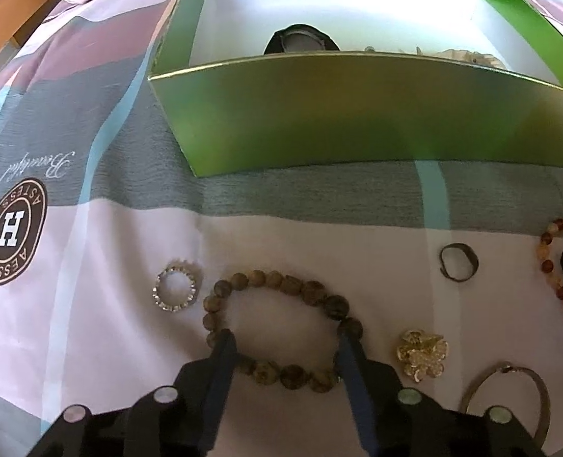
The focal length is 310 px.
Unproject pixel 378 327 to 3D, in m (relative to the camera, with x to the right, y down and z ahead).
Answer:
(0.044, 0.044, 0.130)

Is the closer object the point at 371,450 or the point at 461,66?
the point at 371,450

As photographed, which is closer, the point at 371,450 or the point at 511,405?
the point at 371,450

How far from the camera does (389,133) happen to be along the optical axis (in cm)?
14.3

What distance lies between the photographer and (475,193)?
0.16 metres

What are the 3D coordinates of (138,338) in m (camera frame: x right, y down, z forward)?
(-0.068, 0.051, 0.131)

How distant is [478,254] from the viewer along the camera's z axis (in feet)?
0.46

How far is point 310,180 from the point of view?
0.533ft

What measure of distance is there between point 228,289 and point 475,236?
0.13m

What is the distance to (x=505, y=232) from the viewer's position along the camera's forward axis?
0.14 metres

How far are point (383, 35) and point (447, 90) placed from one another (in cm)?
15.1

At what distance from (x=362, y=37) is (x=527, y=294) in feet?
0.73

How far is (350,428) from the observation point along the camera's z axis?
112mm

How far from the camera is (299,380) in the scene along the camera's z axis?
121 millimetres

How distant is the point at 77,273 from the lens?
148mm

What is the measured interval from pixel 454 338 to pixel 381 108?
0.11 m

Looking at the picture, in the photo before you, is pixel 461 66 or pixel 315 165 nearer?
pixel 461 66

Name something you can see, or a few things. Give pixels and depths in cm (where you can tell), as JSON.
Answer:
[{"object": "gold flower brooch", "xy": [423, 354], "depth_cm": 11.3}, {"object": "dark ring", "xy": [459, 263]}, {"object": "green box", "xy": [378, 108], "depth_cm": 12.7}, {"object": "dark watch", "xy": [301, 38], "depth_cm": 18.1}, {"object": "metal bangle", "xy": [536, 388]}, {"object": "brown bead bracelet", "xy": [282, 285]}]
